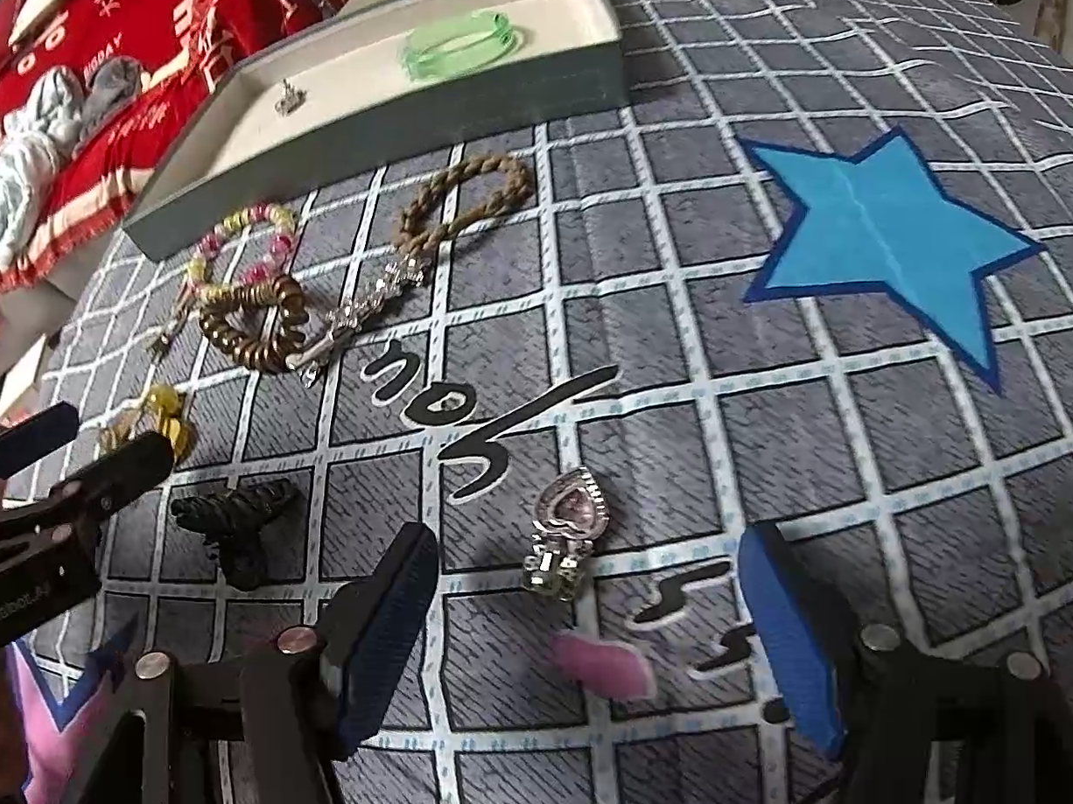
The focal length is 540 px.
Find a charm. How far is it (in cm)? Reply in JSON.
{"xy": [568, 518], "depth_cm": 13.2}
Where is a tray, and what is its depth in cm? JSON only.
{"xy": [364, 115], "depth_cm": 20.3}
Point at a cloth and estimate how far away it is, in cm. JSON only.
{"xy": [1026, 549], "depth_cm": 10.6}
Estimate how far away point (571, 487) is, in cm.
13.6
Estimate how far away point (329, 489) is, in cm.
14.9
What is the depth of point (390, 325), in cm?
17.7
